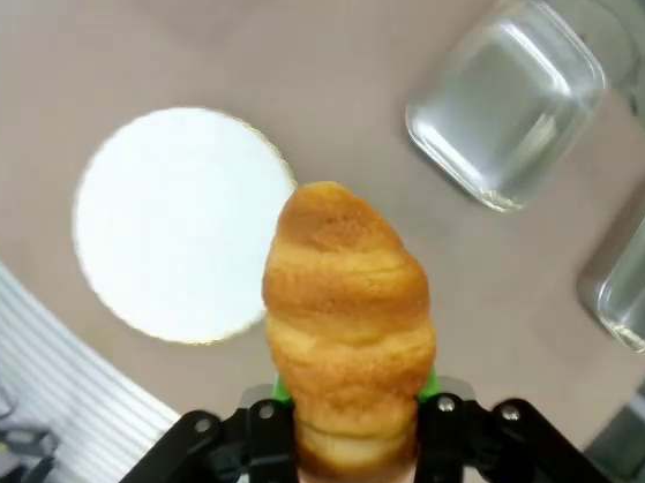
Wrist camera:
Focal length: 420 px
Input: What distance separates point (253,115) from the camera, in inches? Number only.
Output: 14.3
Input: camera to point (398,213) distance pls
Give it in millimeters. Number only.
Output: 384
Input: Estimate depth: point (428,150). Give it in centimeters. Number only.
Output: 36.1
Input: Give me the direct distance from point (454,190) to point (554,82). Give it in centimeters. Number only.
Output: 15.9
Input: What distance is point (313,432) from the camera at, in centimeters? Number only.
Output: 10.2
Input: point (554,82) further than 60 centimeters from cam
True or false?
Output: false
